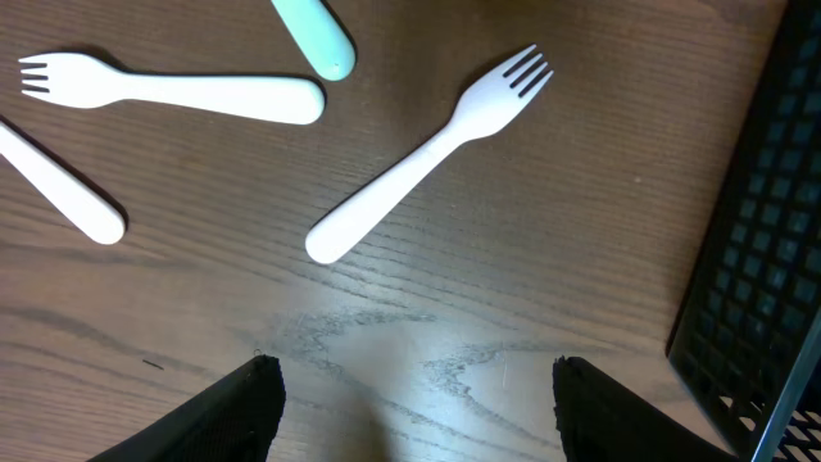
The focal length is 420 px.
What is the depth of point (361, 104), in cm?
21.6
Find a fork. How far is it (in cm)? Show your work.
Position in the image: (500, 94)
Edge pixels: (309, 255), (540, 62)
Size in pixels = √((540 - 309)² + (255 - 62)²) = 301 px
Real size ≈ 15.9 cm
Depth = focal length · real size / size in pixels = 420 · 15.9 / 301 = 22.2 cm
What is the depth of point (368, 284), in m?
0.24
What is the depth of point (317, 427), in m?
0.27
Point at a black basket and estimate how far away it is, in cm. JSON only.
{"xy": [745, 340], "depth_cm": 18.4}
